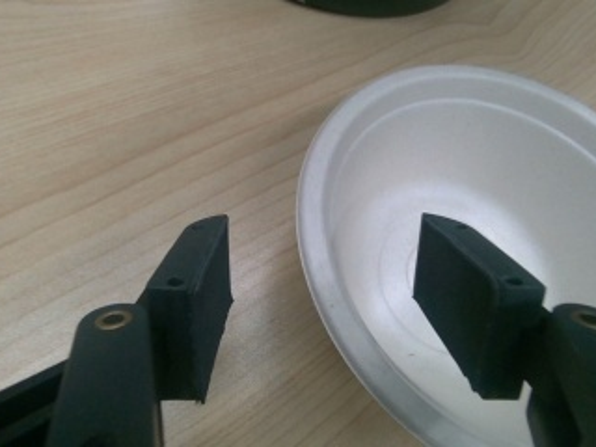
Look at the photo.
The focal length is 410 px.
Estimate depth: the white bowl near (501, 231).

Approximately 177mm.

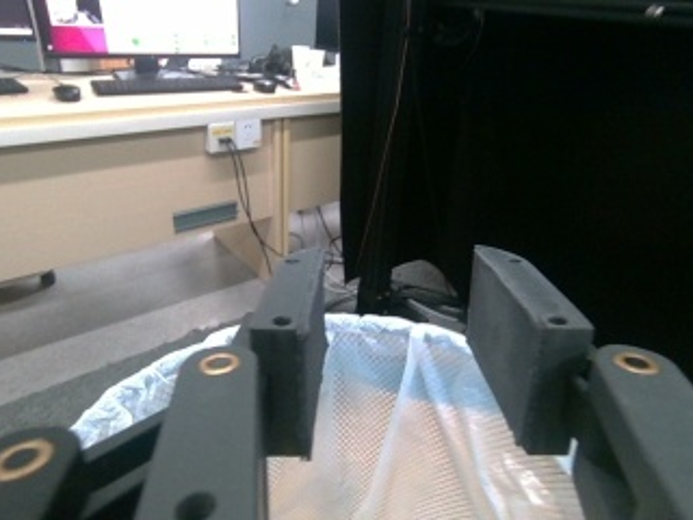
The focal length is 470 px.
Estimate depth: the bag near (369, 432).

Approximately 272mm.

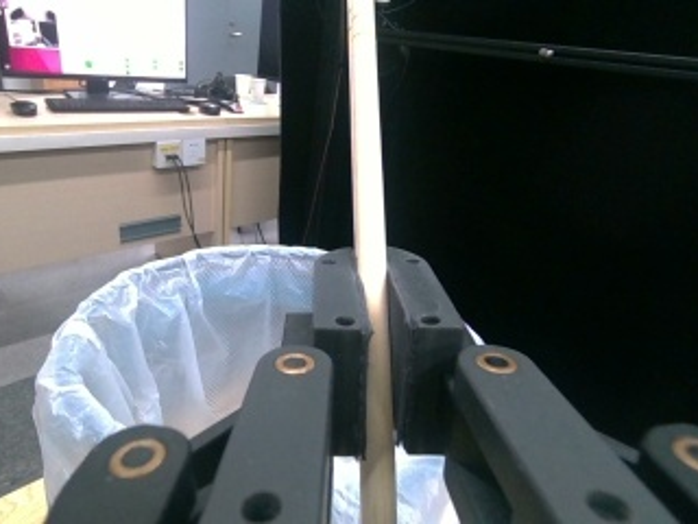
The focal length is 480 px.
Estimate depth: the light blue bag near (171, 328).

Approximately 319mm.

